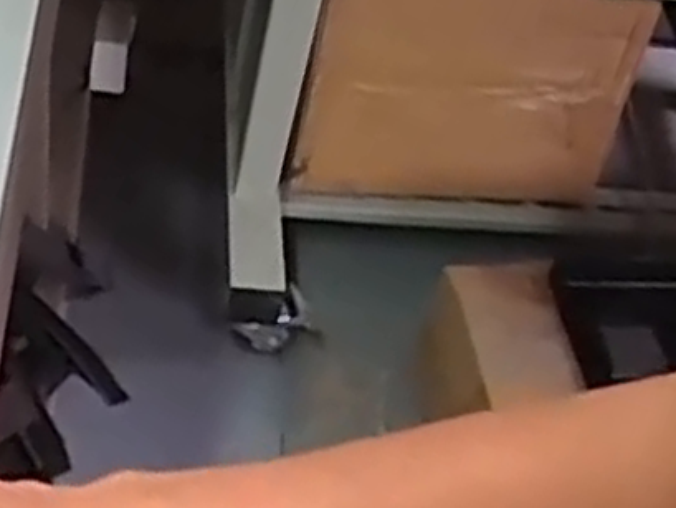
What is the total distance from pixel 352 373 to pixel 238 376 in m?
0.132

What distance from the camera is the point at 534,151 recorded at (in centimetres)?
133.3

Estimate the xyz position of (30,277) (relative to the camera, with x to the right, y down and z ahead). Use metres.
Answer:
(-0.294, 0.023, 1.084)

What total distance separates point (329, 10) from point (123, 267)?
37.9cm

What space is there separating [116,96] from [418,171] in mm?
379

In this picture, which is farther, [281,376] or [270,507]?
[281,376]

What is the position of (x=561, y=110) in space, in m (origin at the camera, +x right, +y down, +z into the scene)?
(0.239, -0.157, 1.289)

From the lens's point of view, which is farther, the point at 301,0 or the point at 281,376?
the point at 281,376

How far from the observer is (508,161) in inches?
52.94

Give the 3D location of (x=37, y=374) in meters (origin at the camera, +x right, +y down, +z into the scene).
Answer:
(-0.267, 0.108, 1.012)

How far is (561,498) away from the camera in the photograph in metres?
0.352

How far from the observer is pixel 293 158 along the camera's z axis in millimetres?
1321

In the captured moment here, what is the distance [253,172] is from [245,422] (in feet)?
0.915

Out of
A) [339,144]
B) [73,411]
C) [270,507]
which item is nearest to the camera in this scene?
[270,507]

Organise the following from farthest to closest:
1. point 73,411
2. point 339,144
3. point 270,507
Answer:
point 339,144
point 73,411
point 270,507

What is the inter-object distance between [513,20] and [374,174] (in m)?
0.252

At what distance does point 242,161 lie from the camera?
4.198ft

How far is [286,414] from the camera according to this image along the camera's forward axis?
1342 millimetres

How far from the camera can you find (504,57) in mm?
1236

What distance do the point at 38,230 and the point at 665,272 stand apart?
64.1 centimetres

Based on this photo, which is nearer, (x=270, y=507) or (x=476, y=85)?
(x=270, y=507)

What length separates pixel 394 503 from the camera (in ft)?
1.072

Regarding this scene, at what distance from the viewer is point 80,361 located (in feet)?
3.370
